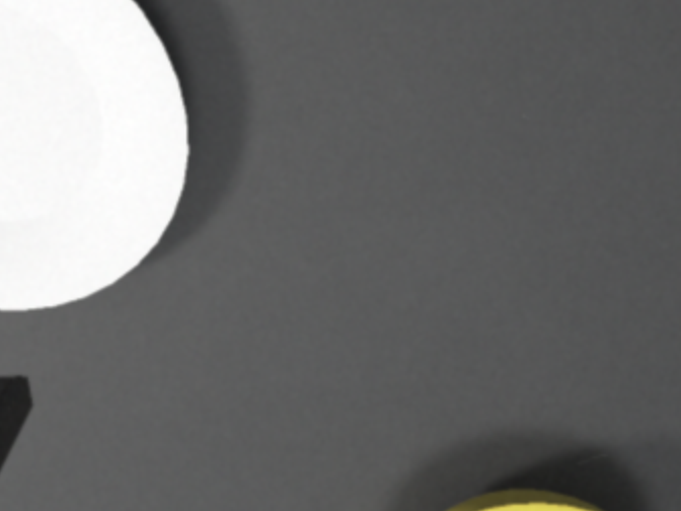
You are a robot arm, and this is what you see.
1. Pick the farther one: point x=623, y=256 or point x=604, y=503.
Point x=604, y=503.
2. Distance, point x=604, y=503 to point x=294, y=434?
163 mm.
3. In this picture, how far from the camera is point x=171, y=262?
358 mm.
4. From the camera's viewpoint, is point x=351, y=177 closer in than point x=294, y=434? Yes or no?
Yes.
